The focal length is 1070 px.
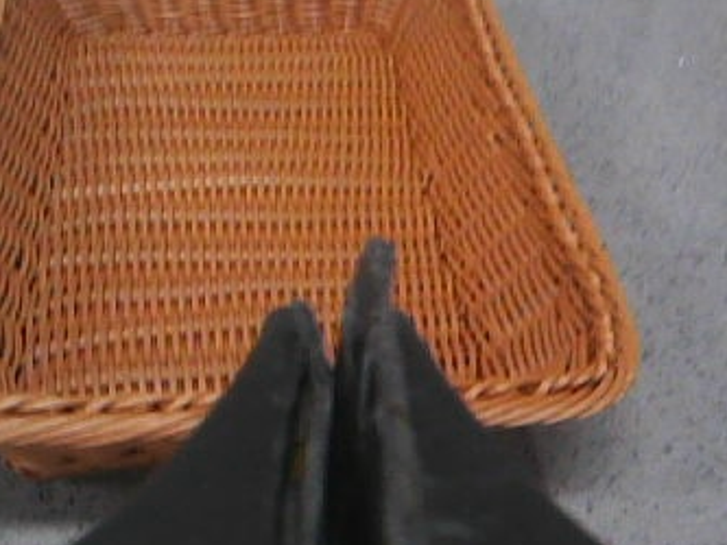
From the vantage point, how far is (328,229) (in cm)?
46.8

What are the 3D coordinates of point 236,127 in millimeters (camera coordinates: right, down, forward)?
(-62, -71, 518)

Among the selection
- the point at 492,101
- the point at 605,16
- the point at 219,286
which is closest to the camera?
the point at 219,286

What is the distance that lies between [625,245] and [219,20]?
0.823 ft

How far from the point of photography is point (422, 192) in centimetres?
49.3

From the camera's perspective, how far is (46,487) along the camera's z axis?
37.7 cm

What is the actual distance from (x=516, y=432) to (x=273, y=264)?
12.0 centimetres

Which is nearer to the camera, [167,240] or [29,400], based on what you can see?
[29,400]

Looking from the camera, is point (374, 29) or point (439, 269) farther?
point (374, 29)

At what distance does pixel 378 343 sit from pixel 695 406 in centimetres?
35.3

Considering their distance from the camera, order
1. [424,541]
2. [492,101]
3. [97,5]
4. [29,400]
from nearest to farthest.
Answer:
1. [424,541]
2. [29,400]
3. [492,101]
4. [97,5]

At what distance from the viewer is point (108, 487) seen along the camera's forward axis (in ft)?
1.242

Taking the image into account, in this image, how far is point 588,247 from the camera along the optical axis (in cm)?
39.3

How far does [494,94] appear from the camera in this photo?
46.7 cm

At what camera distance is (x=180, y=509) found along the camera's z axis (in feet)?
0.257

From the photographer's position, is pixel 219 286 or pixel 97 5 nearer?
pixel 219 286

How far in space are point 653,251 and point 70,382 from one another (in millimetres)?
264

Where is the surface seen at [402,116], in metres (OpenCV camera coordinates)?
(0.020, -0.078, 0.534)

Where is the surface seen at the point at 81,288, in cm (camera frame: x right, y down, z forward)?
(-11.3, 0.6, 43.1)

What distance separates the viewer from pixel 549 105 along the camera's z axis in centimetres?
57.6

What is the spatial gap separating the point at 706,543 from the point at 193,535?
1.140 ft

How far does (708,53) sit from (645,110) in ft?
0.277

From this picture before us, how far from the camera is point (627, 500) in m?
0.397
